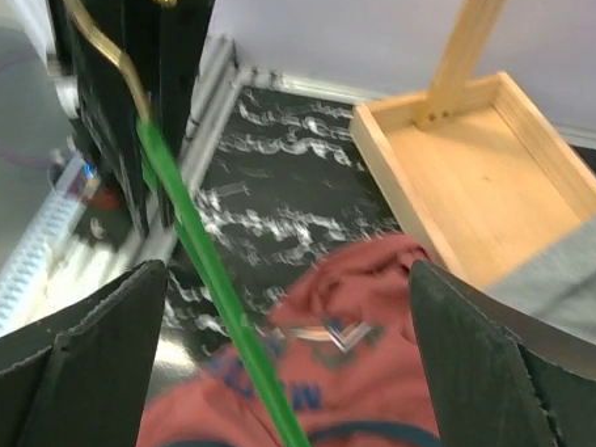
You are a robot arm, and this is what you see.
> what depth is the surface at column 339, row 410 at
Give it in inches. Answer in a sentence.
The picture puts the surface at column 339, row 410 at a depth of 18.3 inches.
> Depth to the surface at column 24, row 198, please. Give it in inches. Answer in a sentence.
Relative to the camera, the surface at column 24, row 198 sits at a depth of 25.3 inches.
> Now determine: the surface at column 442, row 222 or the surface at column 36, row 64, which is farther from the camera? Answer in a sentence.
Between the surface at column 36, row 64 and the surface at column 442, row 222, the one that lies farther from the camera is the surface at column 36, row 64.
